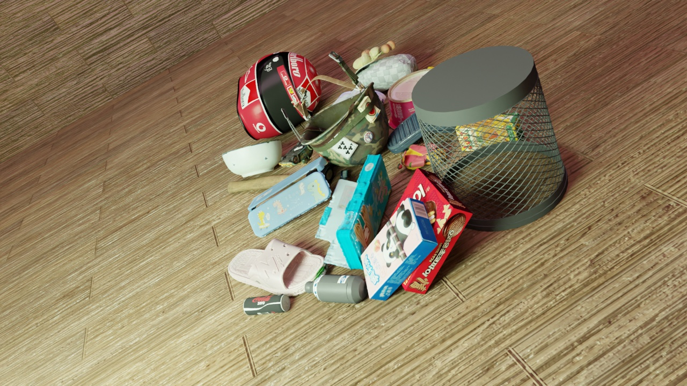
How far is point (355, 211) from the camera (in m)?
0.89
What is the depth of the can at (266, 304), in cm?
87.3
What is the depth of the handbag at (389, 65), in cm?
135.2
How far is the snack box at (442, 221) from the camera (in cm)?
78.7
